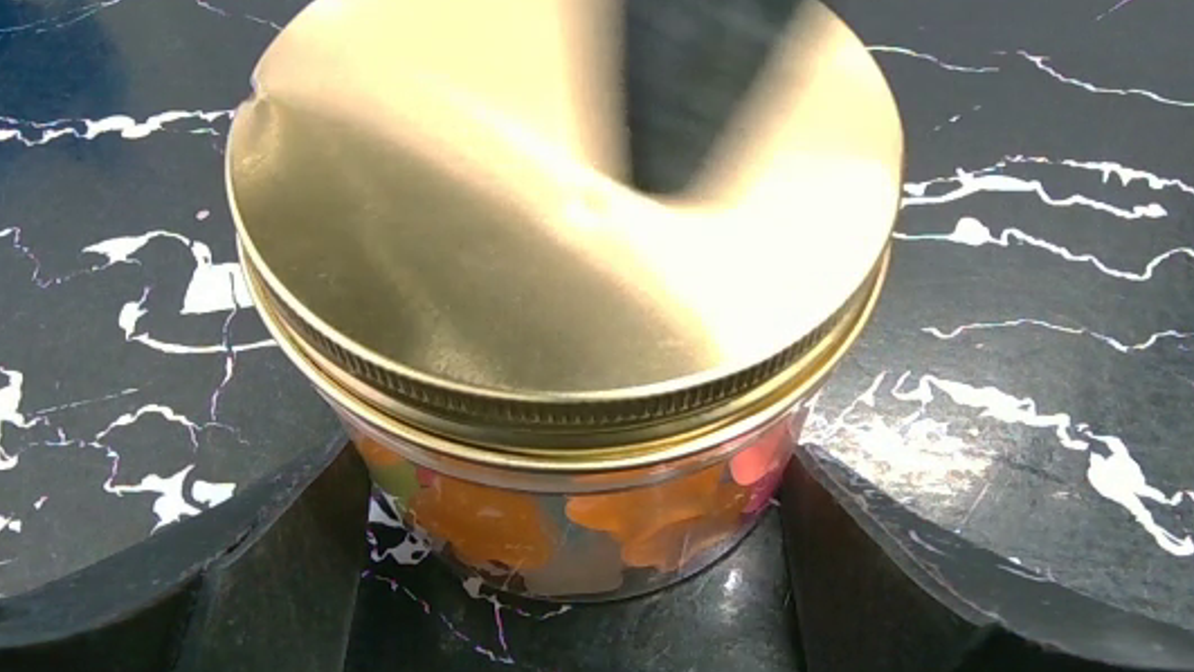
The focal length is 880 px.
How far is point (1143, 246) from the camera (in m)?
0.176
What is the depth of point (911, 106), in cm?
20.0
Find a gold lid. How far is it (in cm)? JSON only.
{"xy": [450, 248], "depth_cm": 9.4}
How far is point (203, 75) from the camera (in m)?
0.220
